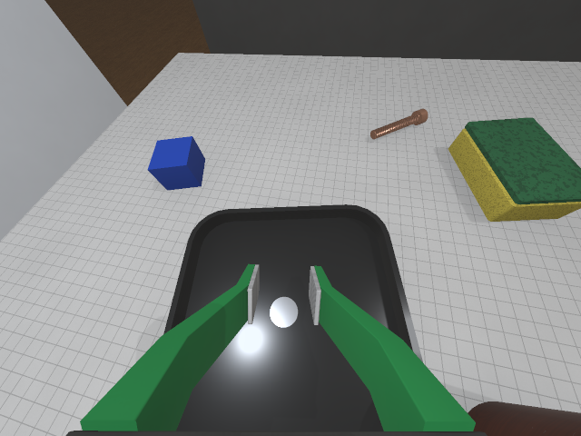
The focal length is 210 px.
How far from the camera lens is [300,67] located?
323 mm

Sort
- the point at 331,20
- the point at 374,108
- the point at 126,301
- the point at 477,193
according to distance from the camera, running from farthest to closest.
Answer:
1. the point at 331,20
2. the point at 374,108
3. the point at 477,193
4. the point at 126,301

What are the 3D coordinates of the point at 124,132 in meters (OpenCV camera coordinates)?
(-0.217, -0.112, 0.272)

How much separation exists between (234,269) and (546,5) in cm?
60.3

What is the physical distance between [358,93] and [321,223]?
0.21 m

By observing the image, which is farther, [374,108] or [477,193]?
[374,108]

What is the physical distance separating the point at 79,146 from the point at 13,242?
1.140 feet

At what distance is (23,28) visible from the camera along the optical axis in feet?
1.12

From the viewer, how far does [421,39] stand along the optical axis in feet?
1.28

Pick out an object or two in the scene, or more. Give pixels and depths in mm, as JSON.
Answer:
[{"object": "coin", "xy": [283, 312], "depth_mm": 148}, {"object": "sponge", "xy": [516, 170], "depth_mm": 161}, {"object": "bolt", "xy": [396, 126], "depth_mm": 228}, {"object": "tray", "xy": [300, 353], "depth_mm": 137}, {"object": "block", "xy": [177, 163], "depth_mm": 192}]

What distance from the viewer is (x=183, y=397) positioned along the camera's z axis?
7.2 cm

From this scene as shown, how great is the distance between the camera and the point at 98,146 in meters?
0.26

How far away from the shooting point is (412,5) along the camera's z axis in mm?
355

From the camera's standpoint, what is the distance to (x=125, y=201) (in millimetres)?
215

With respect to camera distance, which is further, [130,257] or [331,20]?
[331,20]

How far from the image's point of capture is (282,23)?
41.0 centimetres

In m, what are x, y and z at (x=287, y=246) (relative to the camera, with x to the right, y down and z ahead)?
(-0.003, 0.024, 0.175)

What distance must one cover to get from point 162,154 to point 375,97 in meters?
0.26
